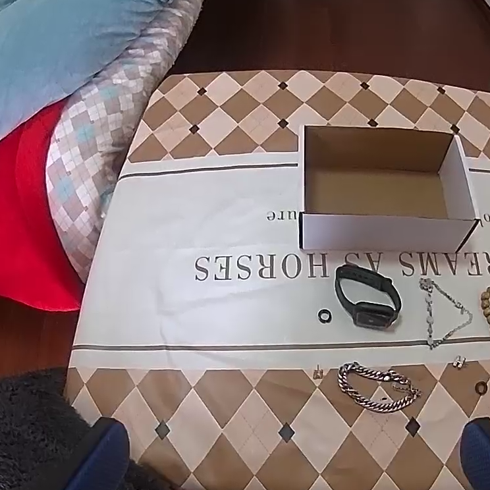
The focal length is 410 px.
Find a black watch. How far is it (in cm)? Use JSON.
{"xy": [367, 314], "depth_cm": 37.7}
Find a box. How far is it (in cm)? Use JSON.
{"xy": [375, 189], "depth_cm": 45.8}
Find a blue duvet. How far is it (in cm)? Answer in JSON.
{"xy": [49, 2], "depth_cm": 40.7}
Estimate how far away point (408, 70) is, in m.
1.201
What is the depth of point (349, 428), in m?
0.364
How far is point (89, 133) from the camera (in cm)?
48.6
